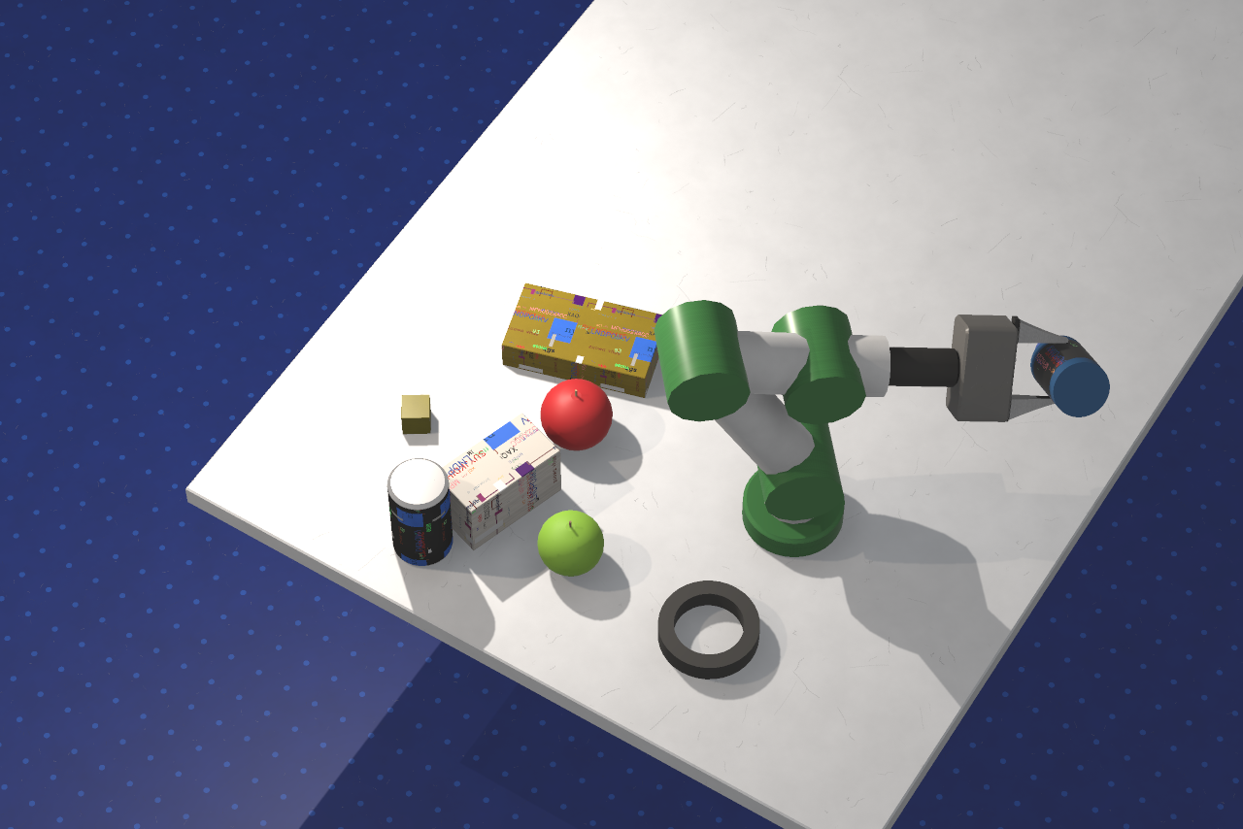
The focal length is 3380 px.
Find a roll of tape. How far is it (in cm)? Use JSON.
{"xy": [702, 661], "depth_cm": 360.2}
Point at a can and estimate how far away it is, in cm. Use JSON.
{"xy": [419, 512], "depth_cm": 360.4}
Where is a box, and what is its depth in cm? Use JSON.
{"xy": [582, 340], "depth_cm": 382.3}
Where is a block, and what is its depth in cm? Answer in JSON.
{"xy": [416, 414], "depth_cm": 377.5}
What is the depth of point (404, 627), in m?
4.429
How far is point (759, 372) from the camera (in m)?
3.463
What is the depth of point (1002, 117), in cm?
406.1
